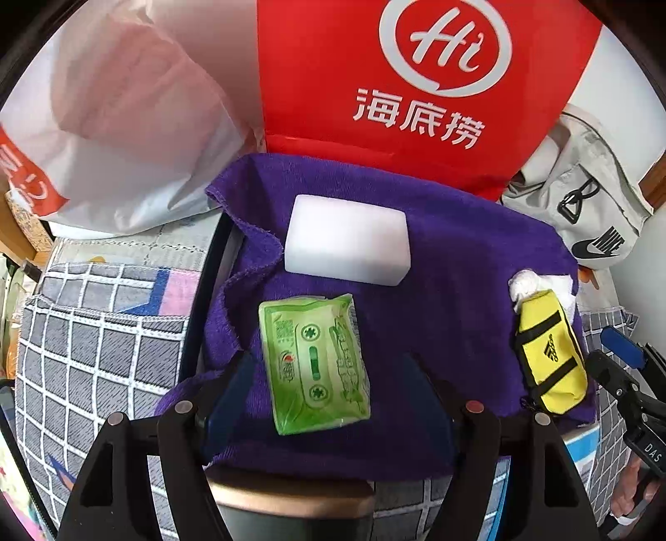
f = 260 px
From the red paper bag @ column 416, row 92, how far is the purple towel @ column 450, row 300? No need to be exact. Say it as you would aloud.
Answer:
one hundred fifty-four millimetres
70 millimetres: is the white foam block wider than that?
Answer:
no
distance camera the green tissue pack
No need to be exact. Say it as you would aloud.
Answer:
one hundred twenty-six millimetres
